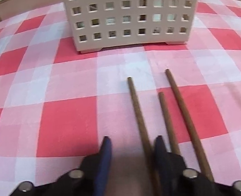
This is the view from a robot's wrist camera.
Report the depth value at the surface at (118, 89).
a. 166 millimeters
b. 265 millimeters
a. 166 millimeters
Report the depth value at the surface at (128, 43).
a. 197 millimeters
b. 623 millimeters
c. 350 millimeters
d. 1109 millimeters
a. 197 millimeters
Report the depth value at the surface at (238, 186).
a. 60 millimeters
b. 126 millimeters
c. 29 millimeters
a. 60 millimeters
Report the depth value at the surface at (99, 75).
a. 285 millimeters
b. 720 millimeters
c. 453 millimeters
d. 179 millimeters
d. 179 millimeters
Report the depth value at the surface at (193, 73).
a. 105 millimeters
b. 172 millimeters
b. 172 millimeters
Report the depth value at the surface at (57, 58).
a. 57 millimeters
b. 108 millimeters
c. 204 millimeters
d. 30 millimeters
c. 204 millimeters
